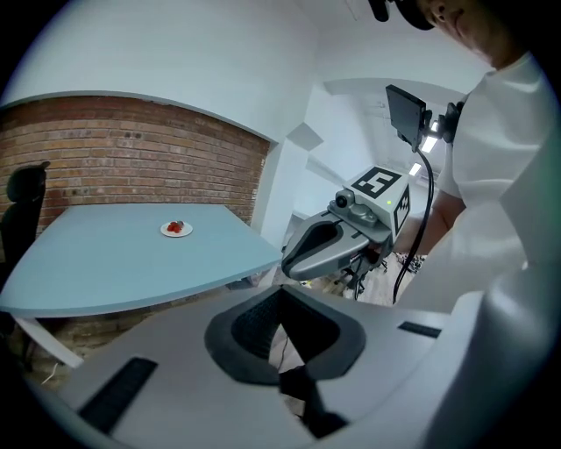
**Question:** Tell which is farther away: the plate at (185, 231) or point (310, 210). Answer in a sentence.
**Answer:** When the plate at (185, 231) and point (310, 210) are compared by camera distance, the farther is point (310, 210).

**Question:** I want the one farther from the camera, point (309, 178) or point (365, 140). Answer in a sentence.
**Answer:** Comparing point (309, 178) with point (365, 140), the object at greater depth is point (365, 140).

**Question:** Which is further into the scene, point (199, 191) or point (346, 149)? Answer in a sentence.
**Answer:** Measured from the camera, the farther of point (199, 191) and point (346, 149) is point (346, 149).

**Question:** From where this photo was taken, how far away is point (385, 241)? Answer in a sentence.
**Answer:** The camera sees point (385, 241) at a depth of 0.13 m.

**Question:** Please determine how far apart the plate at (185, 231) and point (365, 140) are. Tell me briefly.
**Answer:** Straight-line distance, the plate at (185, 231) to point (365, 140): 3.49 m.

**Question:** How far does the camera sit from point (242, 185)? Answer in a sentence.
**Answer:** The distance between the lens and point (242, 185) is 1.19 m.

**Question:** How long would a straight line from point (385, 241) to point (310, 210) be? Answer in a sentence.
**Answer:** The real-world distance between point (385, 241) and point (310, 210) is approximately 1.89 m.

